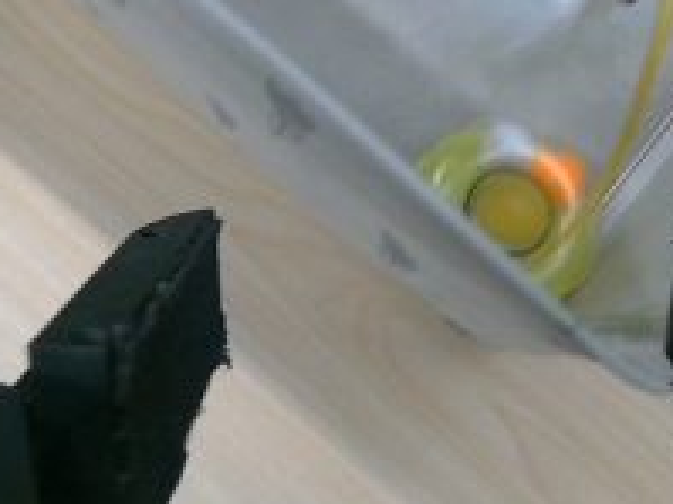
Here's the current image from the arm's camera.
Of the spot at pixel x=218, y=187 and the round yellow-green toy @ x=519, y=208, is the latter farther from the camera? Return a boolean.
False
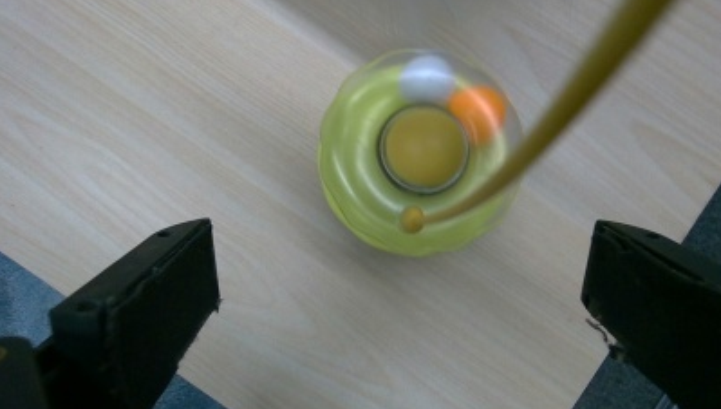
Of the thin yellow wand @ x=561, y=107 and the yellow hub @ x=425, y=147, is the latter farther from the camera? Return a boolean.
False
